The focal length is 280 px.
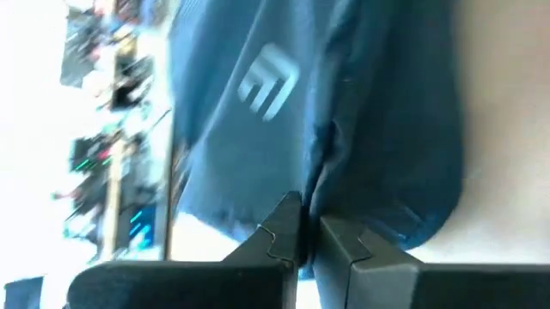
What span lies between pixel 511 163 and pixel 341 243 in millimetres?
113

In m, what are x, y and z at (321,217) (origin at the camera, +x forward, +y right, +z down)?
(0.082, 0.013, 0.018)

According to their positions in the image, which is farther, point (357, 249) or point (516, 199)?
point (516, 199)

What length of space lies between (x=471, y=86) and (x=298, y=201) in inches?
4.61

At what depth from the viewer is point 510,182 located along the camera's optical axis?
127 millimetres

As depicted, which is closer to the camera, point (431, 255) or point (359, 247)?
point (359, 247)

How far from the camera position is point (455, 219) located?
0.476 ft

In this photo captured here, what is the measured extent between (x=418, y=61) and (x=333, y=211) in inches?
4.61

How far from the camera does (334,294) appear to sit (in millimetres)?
71

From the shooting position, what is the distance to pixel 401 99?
15.3 centimetres

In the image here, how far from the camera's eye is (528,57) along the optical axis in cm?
12.5

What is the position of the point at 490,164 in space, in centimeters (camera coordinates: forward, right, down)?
(13.4, 10.4, 0.3)

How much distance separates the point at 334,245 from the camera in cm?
6.9

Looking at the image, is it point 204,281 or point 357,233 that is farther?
point 357,233

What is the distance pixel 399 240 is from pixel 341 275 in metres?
0.093

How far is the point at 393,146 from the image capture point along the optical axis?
0.149 meters

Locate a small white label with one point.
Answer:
[268,79]

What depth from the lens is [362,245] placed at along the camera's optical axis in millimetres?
65
